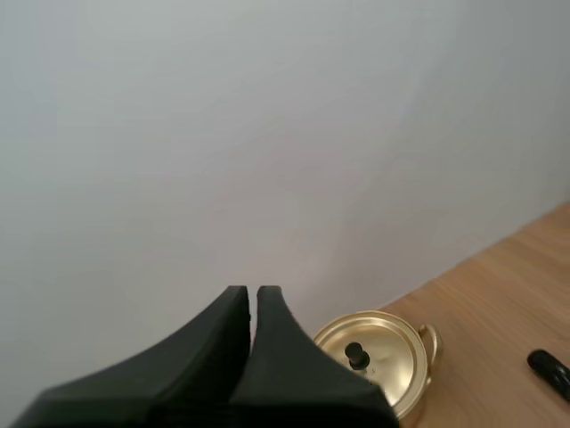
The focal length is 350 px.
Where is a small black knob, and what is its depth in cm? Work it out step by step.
Pixel: (359, 358)
Edges: (351, 343), (363, 368)
Size in pixels = √((363 − 351)² + (368 − 343)²) = 28 px
Physical size ≈ 3.3 cm
Distance from the camera = focal length × physical size ÷ size in pixels = 350 × 3.3 ÷ 28 = 41.2 cm
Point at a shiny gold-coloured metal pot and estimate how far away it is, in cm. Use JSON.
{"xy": [398, 366], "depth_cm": 41.7}
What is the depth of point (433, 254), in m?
0.584
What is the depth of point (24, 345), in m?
0.449
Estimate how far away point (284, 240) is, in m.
0.499
